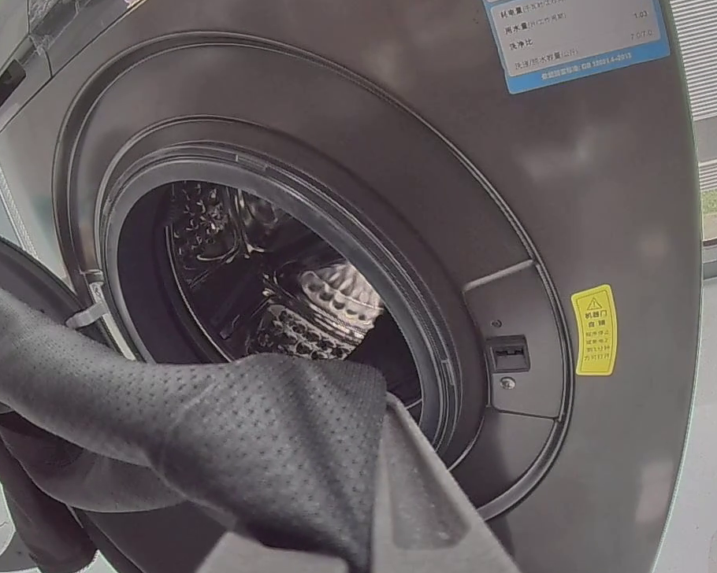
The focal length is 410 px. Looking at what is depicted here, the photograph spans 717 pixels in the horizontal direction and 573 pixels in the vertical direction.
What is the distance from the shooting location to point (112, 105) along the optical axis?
0.780 feet

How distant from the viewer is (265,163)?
0.699 feet

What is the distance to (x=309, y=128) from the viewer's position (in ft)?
0.63

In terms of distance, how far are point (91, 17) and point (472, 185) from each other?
0.26m

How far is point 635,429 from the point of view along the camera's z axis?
0.698 ft

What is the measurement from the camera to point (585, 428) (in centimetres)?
22.5

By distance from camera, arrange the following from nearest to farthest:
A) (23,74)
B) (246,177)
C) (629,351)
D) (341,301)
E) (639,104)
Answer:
(639,104) < (629,351) < (246,177) < (23,74) < (341,301)

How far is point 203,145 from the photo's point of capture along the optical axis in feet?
0.73

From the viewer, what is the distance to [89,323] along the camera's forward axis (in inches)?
14.95

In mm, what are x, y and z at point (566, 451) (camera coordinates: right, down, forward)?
(126, 107, 240)

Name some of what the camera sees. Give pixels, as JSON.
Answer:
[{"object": "garment", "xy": [221, 423]}]

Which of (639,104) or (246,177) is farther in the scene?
(246,177)

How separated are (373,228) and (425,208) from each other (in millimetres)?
31

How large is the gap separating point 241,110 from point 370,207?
0.09 meters

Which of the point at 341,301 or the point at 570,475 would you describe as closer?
the point at 570,475

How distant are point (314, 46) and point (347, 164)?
0.197 feet

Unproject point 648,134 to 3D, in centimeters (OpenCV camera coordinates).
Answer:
(11.6, -5.3, 13.4)

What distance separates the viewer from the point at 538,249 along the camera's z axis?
17.9 centimetres
